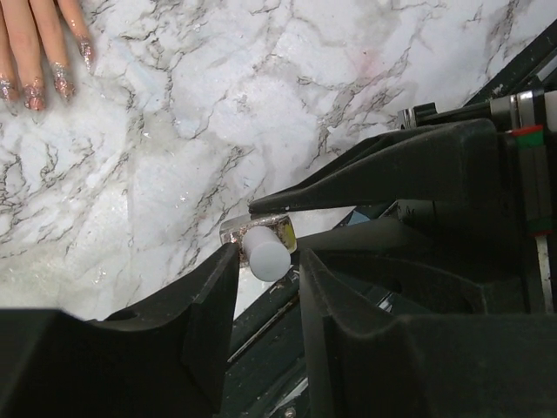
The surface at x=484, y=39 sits 14 inches from the camera.
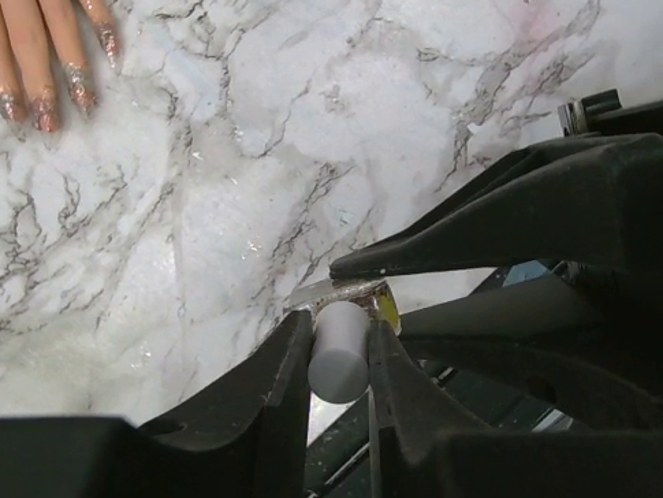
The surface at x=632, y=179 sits 3 inches from the camera.
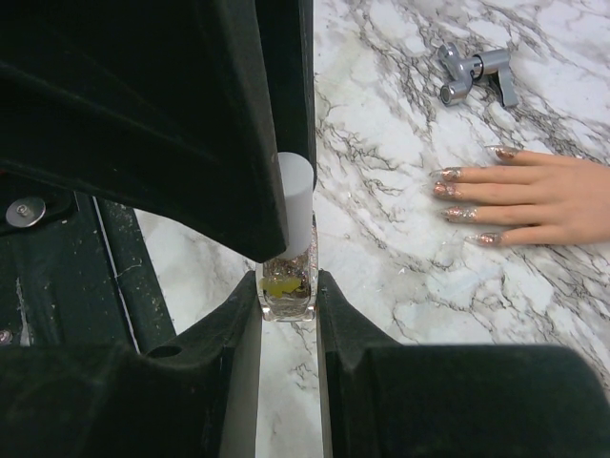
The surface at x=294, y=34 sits 3 inches from the camera.
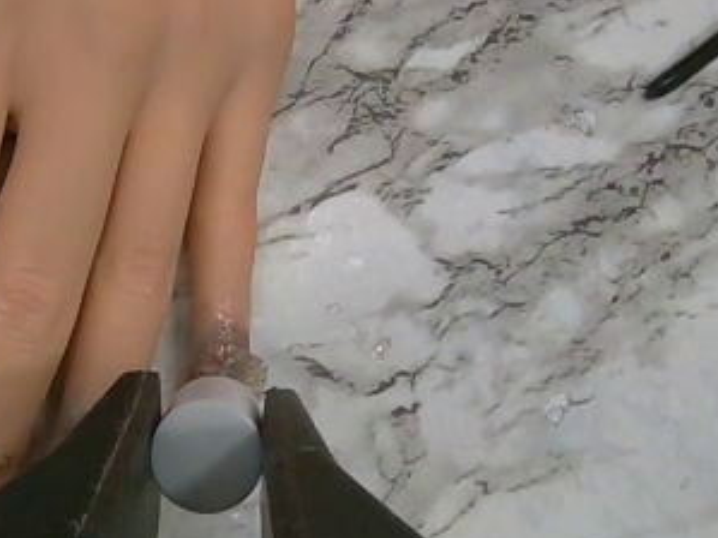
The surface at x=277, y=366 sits 7 inches from the camera.
